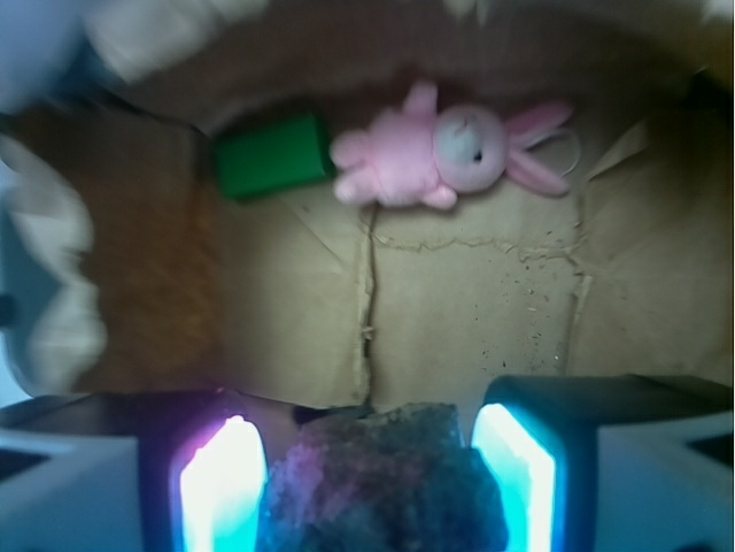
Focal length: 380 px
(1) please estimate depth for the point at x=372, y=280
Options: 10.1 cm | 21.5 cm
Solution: 21.5 cm
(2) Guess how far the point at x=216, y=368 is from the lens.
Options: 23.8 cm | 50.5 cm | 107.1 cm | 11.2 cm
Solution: 23.8 cm
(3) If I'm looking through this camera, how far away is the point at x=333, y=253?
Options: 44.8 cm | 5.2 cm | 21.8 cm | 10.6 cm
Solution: 21.8 cm
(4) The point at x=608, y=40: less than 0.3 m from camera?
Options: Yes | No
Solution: Yes
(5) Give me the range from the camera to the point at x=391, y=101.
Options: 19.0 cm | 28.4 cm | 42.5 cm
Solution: 19.0 cm
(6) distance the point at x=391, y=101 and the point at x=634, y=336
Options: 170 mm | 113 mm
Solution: 170 mm
